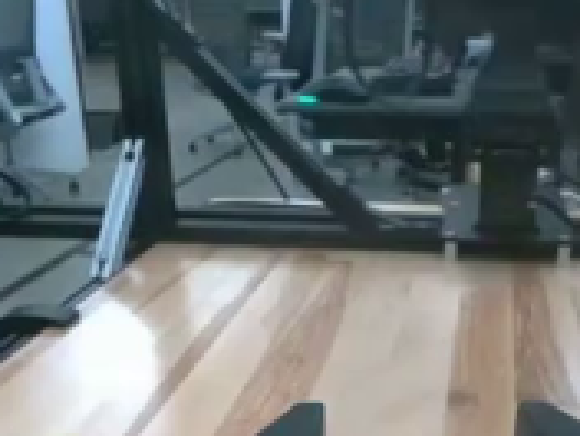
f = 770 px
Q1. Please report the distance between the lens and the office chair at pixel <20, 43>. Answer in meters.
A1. 3.81 metres.

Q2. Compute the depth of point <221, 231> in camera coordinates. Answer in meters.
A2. 0.82 metres.

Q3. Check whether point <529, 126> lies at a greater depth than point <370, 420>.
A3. Yes.

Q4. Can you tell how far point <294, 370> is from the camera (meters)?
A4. 0.53 metres.

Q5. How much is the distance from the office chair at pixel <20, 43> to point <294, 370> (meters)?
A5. 3.63 metres.

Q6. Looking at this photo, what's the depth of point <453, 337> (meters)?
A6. 0.57 metres.

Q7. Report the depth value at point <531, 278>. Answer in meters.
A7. 0.68 metres.

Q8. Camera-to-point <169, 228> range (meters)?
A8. 0.83 metres.

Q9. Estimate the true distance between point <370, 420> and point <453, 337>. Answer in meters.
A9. 0.14 metres.

